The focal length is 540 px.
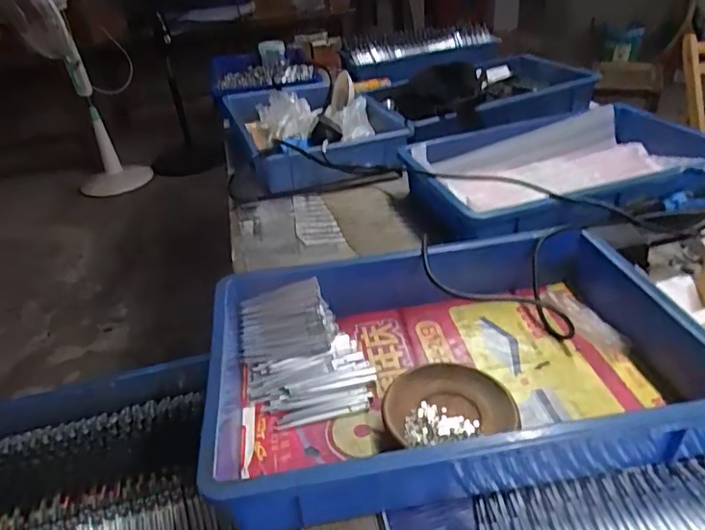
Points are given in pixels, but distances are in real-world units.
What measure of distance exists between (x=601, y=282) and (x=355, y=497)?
1.238 ft

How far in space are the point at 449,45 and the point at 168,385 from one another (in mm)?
1173

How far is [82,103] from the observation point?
7.100 ft

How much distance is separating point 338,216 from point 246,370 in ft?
1.176

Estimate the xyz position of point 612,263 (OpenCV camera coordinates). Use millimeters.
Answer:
(278, -2, 586)

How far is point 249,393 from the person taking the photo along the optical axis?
53.5 cm

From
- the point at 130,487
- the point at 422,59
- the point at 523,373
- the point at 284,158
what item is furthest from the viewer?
the point at 422,59

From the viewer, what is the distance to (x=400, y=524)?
0.424 metres

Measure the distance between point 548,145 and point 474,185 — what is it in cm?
24.9

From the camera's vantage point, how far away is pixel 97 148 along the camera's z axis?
2396 mm

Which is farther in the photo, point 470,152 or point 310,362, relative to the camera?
point 470,152

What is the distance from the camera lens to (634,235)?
25.75 inches

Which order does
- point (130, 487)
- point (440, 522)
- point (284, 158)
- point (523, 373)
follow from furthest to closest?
point (284, 158), point (130, 487), point (523, 373), point (440, 522)

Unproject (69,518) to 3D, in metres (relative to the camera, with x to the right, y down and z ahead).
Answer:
(-0.315, 0.283, 0.591)

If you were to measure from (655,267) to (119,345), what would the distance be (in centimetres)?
143.8

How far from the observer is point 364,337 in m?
0.599

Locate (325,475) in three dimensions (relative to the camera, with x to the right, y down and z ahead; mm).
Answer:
(-19, 146, 373)

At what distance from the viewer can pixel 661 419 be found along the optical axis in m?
0.403

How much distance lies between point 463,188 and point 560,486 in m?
0.441

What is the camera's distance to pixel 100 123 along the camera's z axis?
7.415 feet

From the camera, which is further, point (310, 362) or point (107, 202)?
point (107, 202)

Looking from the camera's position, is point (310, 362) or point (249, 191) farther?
point (249, 191)

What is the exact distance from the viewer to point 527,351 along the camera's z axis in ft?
1.858
